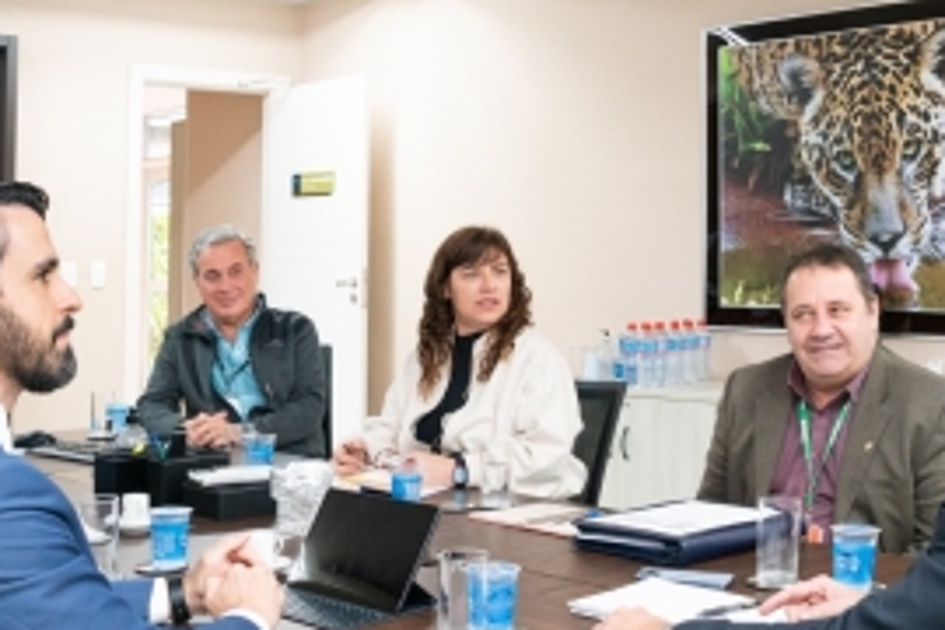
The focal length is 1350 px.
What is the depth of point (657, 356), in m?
5.277
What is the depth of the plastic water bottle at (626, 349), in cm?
526.2
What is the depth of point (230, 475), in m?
2.840
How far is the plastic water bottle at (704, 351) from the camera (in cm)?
544.5
